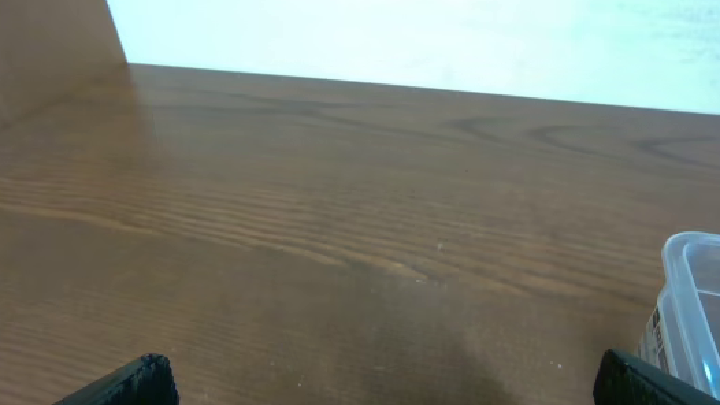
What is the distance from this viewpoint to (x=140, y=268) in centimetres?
34.0

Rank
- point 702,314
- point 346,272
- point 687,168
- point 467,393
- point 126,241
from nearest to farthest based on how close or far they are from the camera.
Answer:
point 702,314 → point 467,393 → point 346,272 → point 126,241 → point 687,168

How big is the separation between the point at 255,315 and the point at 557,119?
41.2 centimetres

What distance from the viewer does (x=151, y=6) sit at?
0.637m

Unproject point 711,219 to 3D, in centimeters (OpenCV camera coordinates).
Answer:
(30.4, 1.5, 37.0)

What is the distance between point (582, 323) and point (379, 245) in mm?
155

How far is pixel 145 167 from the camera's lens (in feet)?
1.487

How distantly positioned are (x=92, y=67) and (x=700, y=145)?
2.546 ft

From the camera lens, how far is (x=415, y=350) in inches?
10.87

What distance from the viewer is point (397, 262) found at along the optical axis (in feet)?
1.110

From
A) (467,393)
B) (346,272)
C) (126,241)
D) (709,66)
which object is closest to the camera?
(467,393)

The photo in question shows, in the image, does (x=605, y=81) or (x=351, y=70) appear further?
(x=351, y=70)

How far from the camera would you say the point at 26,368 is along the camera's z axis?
0.896 ft

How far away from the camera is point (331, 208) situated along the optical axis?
39.4cm

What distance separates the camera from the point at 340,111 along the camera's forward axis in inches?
21.44

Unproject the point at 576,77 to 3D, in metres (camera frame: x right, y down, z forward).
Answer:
(0.265, -0.153, 0.537)

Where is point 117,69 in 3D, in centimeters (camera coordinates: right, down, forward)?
(-36.0, -19.8, 67.5)

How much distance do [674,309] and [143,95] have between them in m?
0.619

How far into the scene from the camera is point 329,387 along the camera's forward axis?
25.8cm

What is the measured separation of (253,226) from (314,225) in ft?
0.167

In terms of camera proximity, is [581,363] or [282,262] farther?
[282,262]

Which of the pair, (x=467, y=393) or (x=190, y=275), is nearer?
(x=467, y=393)

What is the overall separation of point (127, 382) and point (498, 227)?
329 mm
